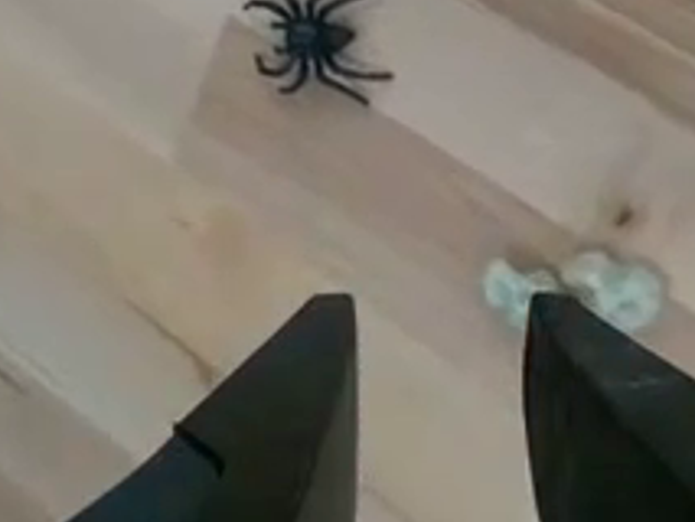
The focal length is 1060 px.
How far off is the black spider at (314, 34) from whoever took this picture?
219 mm
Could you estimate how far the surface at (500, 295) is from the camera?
225 mm
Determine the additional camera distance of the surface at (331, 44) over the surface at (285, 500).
151 mm
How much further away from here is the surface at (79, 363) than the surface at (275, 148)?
60 mm
